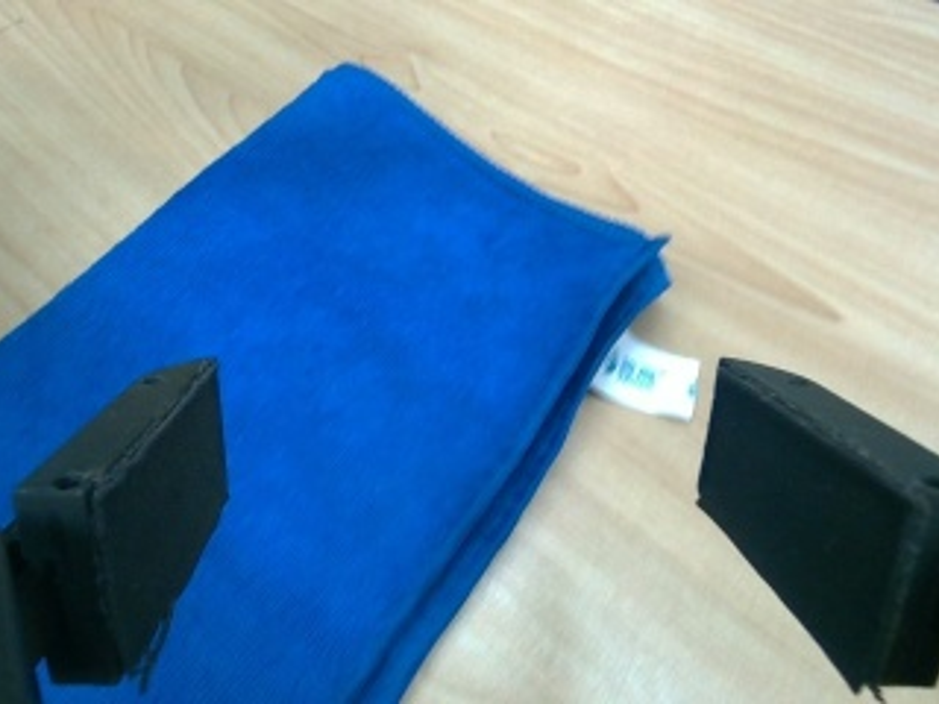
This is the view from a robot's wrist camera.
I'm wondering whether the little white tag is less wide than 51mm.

Yes

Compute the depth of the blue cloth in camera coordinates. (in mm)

201

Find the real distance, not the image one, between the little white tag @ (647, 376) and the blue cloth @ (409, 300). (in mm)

75

